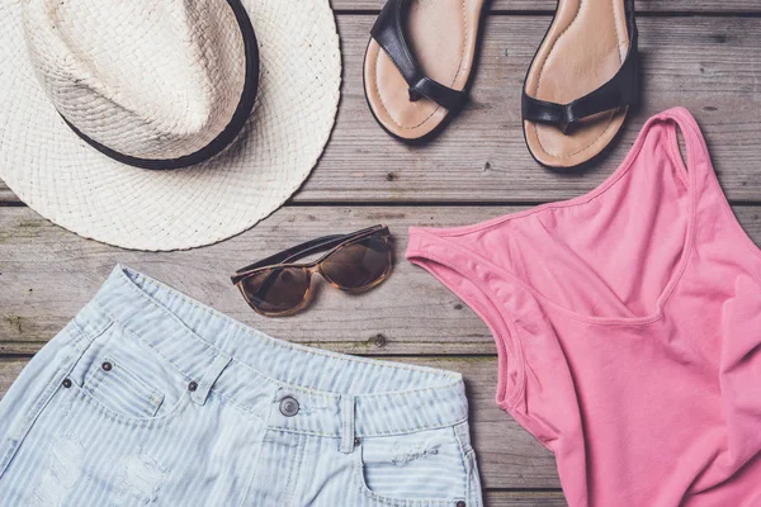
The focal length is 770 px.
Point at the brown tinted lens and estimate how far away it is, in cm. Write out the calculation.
Location: (358, 264)
Edges: (325, 275), (388, 251)
Apparent span = √((388 - 325)² + (275 - 251)²) = 67 px
Physical span ≈ 6.3 cm
Distance = focal length × physical span / apparent span = 770 × 6.3 / 67 = 72.4 cm
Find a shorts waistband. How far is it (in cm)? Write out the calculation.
Location: (275, 365)
Edges: (89, 304), (466, 418)
Apparent span = √((466 - 89)² + (418 - 304)²) = 394 px
Physical span ≈ 34.8 cm
Distance = focal length × physical span / apparent span = 770 × 34.8 / 394 = 68.0 cm
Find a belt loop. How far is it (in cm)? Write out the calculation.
Location: (348, 423)
Edges: (346, 453), (348, 396)
Apparent span = √((348 - 346)² + (453 - 396)²) = 57 px
Physical span ≈ 4.9 cm
Distance = focal length × physical span / apparent span = 770 × 4.9 / 57 = 66.2 cm
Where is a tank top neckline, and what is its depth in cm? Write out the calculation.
Location: (620, 171)
Edges: (473, 278), (709, 164)
Apparent span = √((709 - 473)² + (278 - 164)²) = 262 px
Physical span ≈ 24.3 cm
Distance = focal length × physical span / apparent span = 770 × 24.3 / 262 = 71.4 cm
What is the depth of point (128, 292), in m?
0.686
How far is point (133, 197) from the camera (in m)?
0.693
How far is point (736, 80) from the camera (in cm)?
74.3
